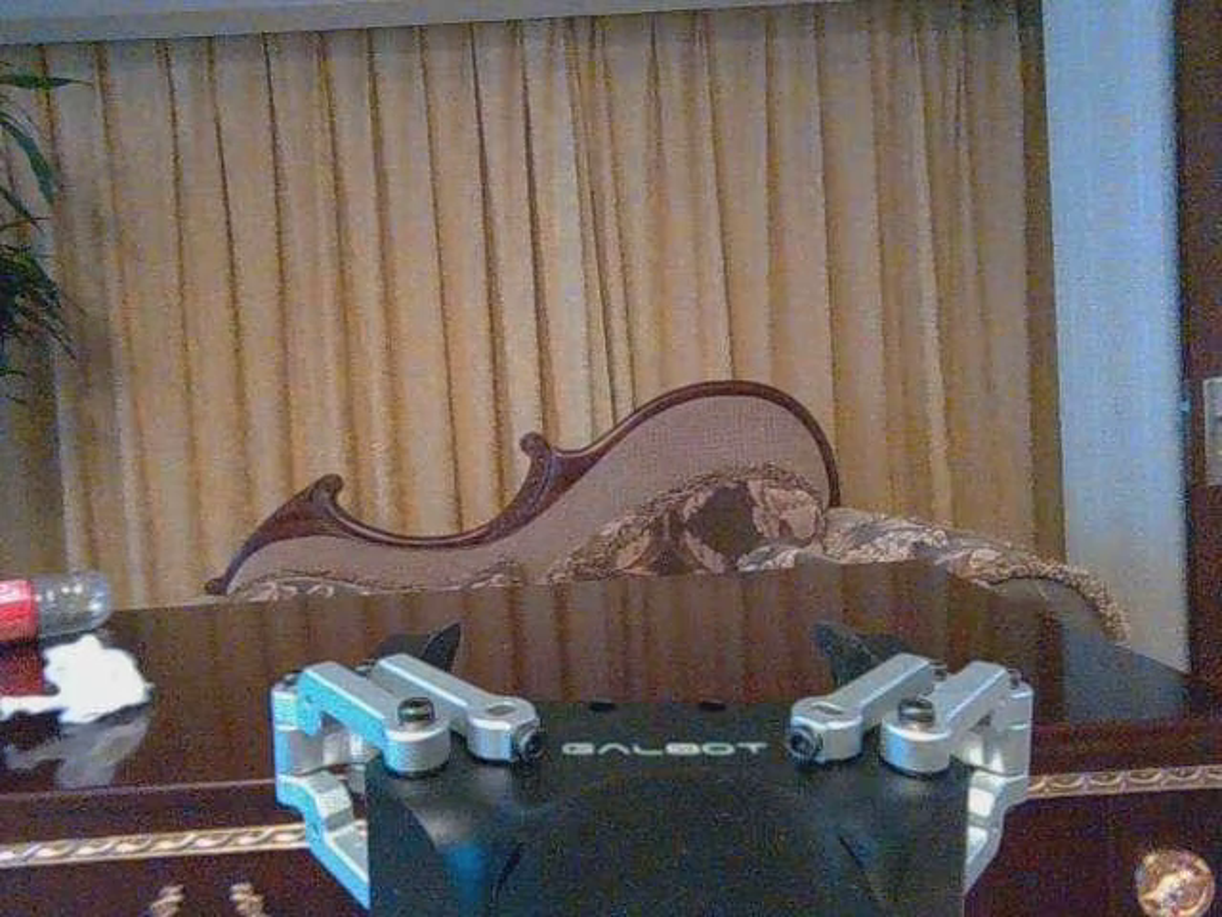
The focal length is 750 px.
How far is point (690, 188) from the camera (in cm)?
253.5
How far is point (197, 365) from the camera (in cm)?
251.1
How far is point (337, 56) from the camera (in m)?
2.471
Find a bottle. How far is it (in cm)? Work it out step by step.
Location: (65, 602)
Endpoints: (49, 576), (58, 634)
Size in the image = sqrt((58 - 49)**2 + (634 - 576)**2) = 59 px
Physical size ~ 5.8 cm
Distance from the camera = focal length * physical size / size in the image = 750 * 5.8 / 59 = 73.7 cm
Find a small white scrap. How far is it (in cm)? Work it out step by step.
Location: (96, 677)
Endpoints: (56, 647), (82, 723)
Size in the image = sqrt((82 - 56)**2 + (723 - 647)**2) = 80 px
Physical size ~ 5.4 cm
Distance from the camera = focal length * physical size / size in the image = 750 * 5.4 / 80 = 50.6 cm
